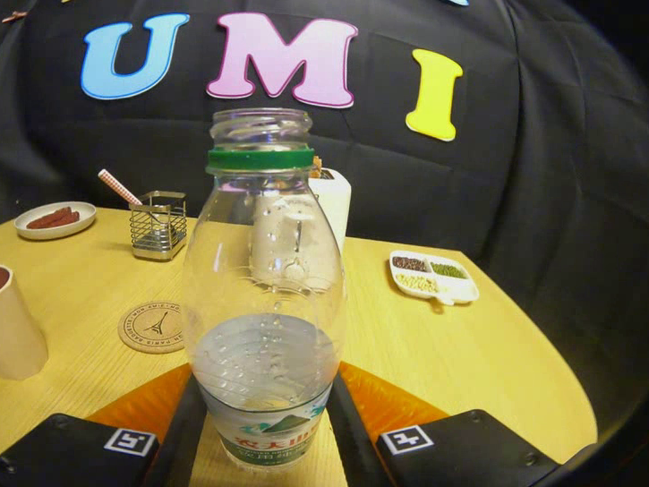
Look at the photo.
From where this photo was taken, how far away is the divided tray at (433,277)? No need to be exact.
I'd estimate 457mm.
Which one is deeper in the image, the point at (169,259) or the point at (312,265)?
the point at (169,259)
Based on this photo, what's the distance between the divided tray at (433,277) and the table at (493,362)? No need to be exact.
It's about 199mm.
